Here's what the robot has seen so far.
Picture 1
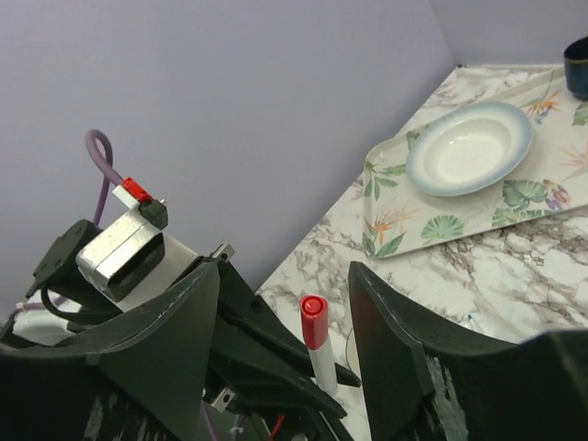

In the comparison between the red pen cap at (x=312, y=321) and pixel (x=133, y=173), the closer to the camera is the red pen cap at (x=312, y=321).
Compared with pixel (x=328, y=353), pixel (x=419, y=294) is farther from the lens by 38 centimetres.
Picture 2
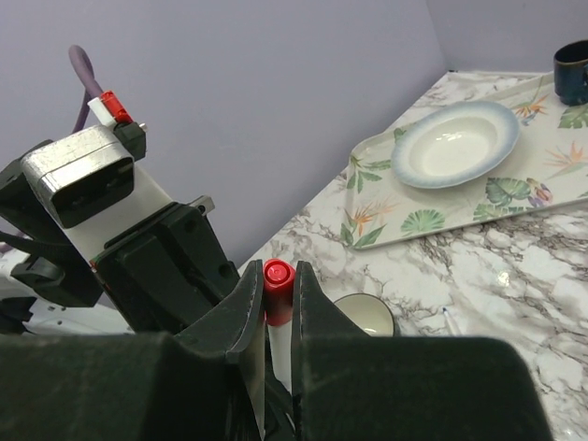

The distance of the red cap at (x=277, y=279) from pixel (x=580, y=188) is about 54 centimetres.
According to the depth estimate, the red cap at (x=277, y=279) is 13 centimetres from the camera.
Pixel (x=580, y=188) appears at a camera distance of 49 centimetres.
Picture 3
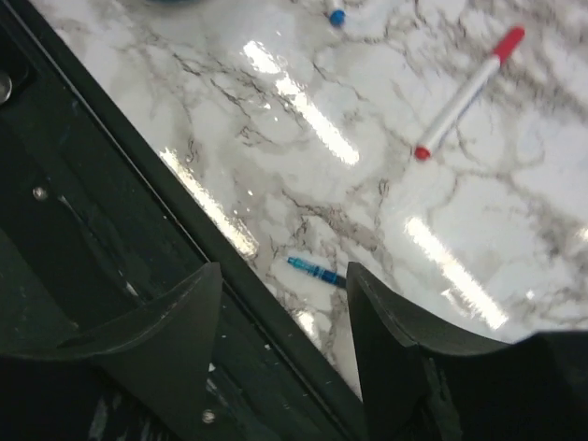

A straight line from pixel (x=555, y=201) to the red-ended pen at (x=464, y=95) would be 11 centimetres long.
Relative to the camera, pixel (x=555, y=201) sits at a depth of 28 centimetres.
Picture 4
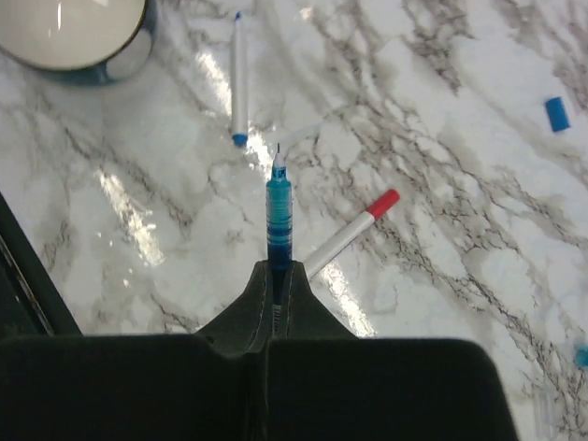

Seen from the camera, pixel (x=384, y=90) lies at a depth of 32 centimetres.
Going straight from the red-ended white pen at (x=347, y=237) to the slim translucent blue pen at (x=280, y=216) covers 18 centimetres.
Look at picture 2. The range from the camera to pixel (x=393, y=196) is 67 centimetres.
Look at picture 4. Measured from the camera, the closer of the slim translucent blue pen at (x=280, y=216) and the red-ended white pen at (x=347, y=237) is the slim translucent blue pen.
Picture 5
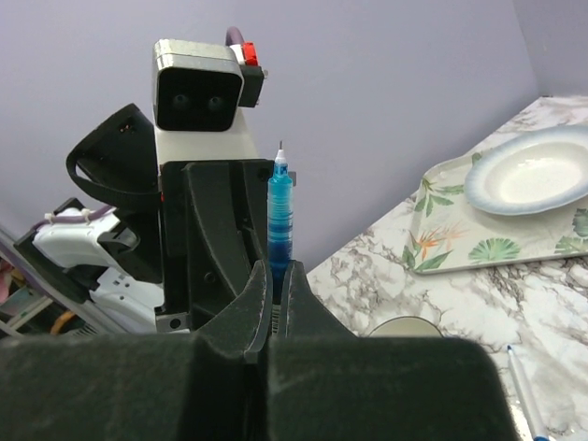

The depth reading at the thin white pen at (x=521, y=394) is 38 centimetres.
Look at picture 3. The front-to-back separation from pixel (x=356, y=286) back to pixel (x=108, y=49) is 20 centimetres.
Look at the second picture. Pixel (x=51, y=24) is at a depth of 53 centimetres.
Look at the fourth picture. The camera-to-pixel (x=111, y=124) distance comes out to 30 centimetres.
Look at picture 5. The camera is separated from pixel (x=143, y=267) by 30 centimetres.
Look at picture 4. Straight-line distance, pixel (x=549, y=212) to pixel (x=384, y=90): 19 centimetres.
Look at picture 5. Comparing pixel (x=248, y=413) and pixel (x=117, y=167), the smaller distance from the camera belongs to pixel (x=248, y=413).
